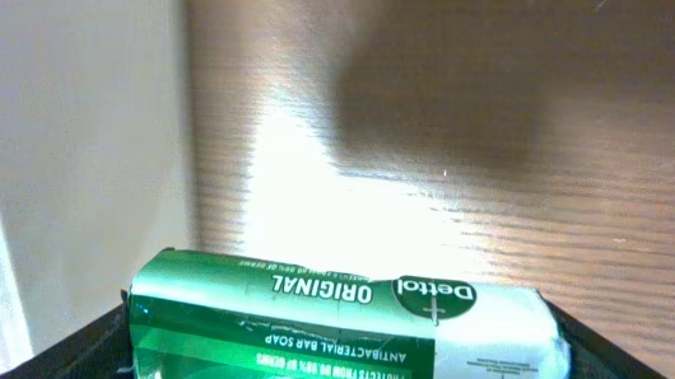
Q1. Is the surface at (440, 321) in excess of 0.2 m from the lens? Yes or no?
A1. No.

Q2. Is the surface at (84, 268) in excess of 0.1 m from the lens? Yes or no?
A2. Yes.

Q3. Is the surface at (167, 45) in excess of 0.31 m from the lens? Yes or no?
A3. No.

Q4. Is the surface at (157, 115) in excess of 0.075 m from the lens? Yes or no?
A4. Yes.

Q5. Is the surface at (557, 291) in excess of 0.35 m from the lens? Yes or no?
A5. No.

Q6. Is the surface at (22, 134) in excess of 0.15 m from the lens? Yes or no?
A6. Yes.

